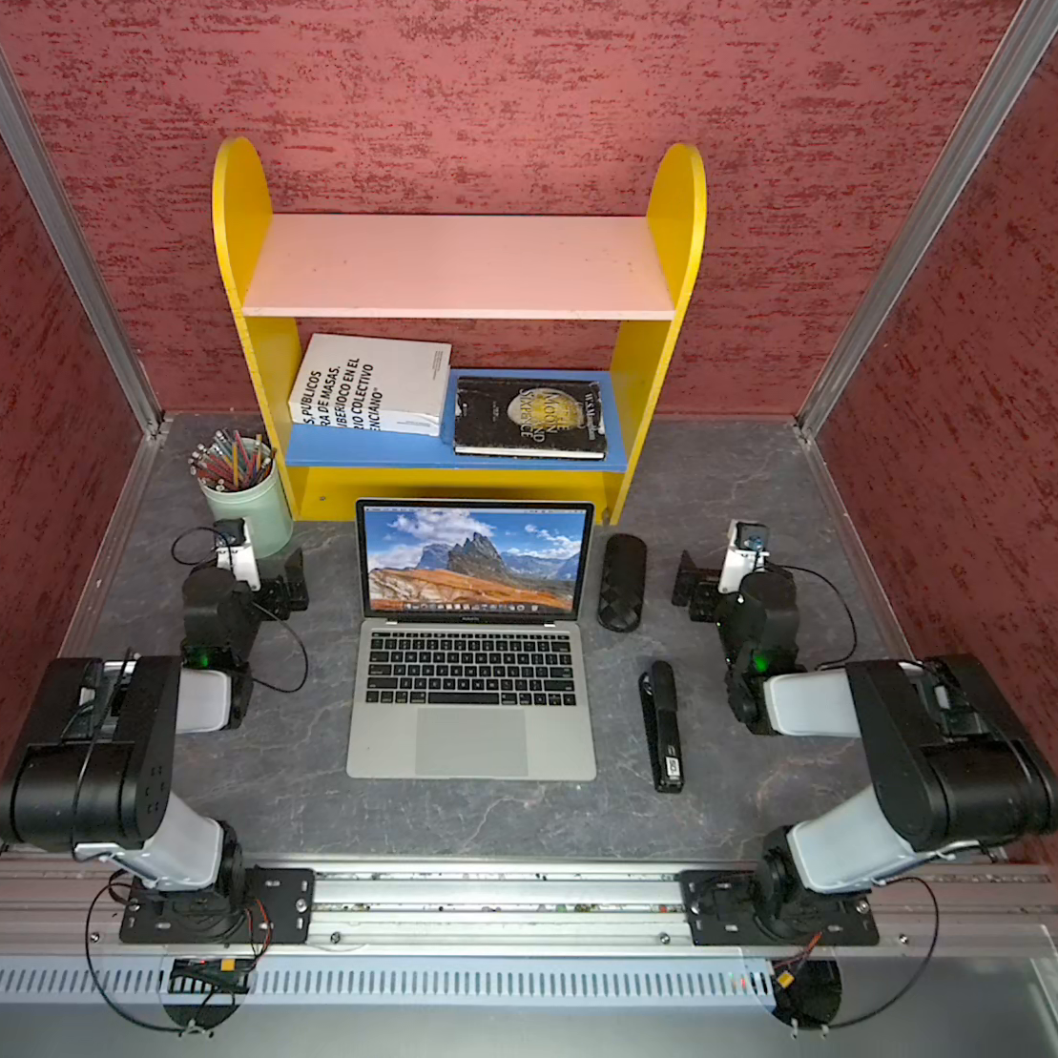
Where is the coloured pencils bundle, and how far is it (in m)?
(232, 461), 0.967 m
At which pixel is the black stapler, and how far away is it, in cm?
(668, 768), 82.1 cm
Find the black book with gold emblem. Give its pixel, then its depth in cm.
(529, 419), 100.9 cm
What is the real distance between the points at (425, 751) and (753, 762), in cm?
41.1
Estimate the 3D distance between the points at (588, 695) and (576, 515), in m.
0.241
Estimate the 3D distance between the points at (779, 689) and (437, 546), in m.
0.423
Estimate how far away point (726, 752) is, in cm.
87.2
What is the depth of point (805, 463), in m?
1.202
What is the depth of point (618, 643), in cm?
96.1
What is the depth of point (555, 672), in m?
0.920
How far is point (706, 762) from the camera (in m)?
0.867
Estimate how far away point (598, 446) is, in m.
0.972
